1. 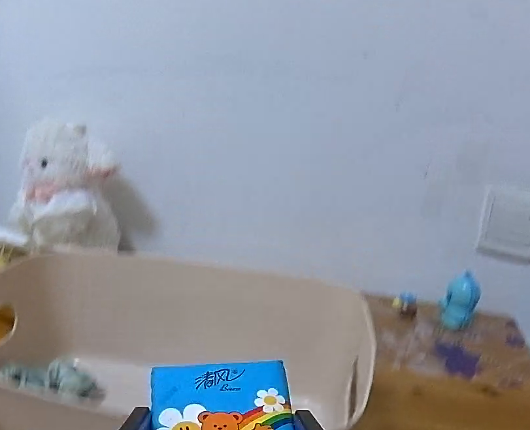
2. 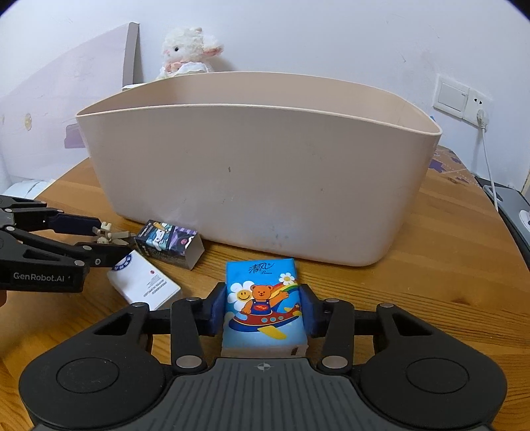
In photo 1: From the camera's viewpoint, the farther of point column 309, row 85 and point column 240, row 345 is point column 309, row 85.
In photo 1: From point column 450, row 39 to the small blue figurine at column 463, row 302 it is 341 mm.
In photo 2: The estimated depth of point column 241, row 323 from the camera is 116 mm.
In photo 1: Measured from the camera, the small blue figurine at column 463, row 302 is 579 mm away.
